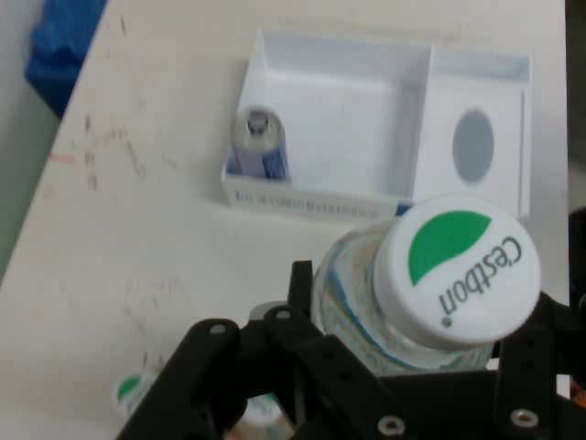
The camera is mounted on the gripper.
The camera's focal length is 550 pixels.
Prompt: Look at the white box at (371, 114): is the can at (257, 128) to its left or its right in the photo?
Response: Left

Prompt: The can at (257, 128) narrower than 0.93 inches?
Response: No

